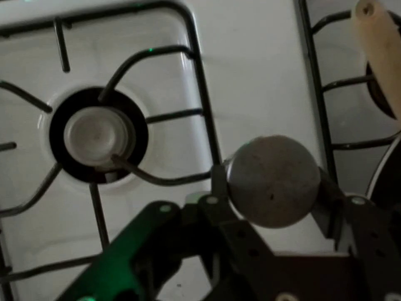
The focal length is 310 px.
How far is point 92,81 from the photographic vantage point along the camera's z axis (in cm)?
31.5

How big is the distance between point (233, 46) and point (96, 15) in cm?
13.5

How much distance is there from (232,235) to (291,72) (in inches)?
9.25

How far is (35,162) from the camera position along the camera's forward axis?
0.321m

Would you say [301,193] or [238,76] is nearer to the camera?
[301,193]

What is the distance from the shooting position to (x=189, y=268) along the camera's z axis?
0.325m

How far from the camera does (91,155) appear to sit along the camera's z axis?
0.305m

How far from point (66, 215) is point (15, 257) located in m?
0.064

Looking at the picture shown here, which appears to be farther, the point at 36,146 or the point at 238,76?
the point at 36,146

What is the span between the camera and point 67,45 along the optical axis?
1.017 ft

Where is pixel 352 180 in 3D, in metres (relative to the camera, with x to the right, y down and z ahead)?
(0.156, 0.031, 0.310)

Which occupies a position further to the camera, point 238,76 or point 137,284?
point 238,76

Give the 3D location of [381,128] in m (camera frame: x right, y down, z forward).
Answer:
(0.187, -0.023, 0.312)

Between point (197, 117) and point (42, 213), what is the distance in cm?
19.0

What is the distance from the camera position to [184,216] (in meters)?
0.122

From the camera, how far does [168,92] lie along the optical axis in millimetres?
318

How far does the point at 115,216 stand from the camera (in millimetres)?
325
